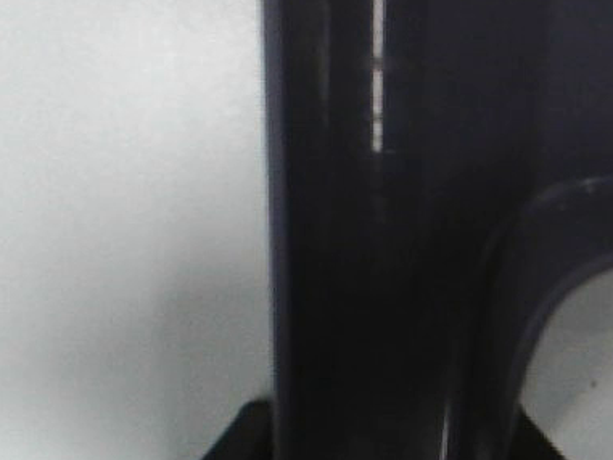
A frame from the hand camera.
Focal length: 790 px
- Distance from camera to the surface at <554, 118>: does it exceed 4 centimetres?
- yes
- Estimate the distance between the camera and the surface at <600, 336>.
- roughly 10.4 centimetres
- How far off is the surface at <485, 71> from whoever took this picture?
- roughly 9.7 centimetres
